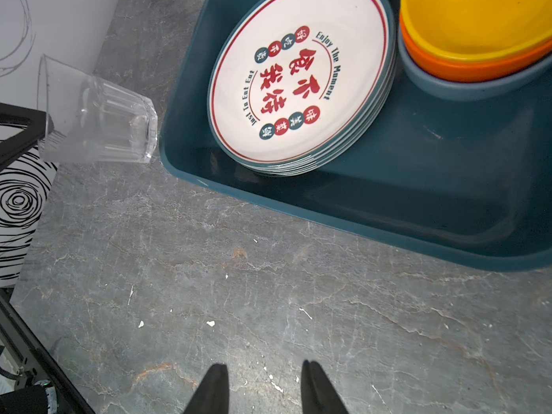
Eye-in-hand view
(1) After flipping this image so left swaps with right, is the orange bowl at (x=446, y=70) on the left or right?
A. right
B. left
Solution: B. left
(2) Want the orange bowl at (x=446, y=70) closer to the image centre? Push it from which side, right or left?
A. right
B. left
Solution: A. right
